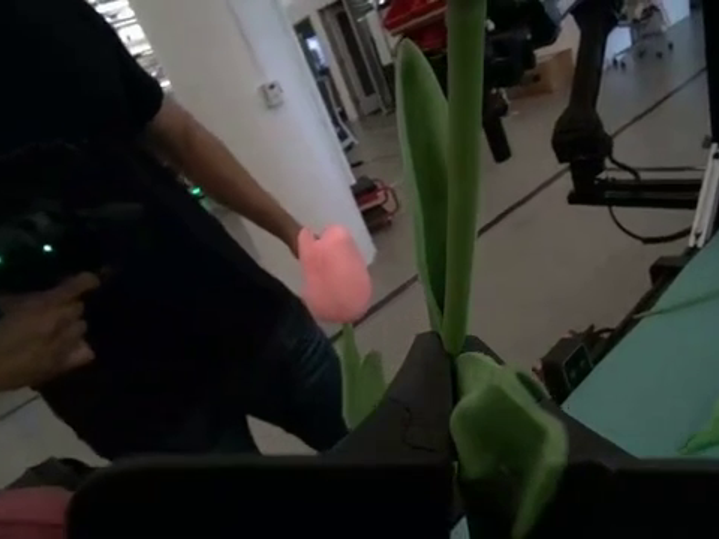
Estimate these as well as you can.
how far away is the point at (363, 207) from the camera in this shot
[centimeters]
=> 349.3
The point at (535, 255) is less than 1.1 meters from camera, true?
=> no
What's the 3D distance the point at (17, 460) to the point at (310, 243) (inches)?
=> 125.4
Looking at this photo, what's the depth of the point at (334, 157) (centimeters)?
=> 270.4
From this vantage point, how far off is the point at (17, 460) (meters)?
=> 2.683
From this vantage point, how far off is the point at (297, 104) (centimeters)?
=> 249.9
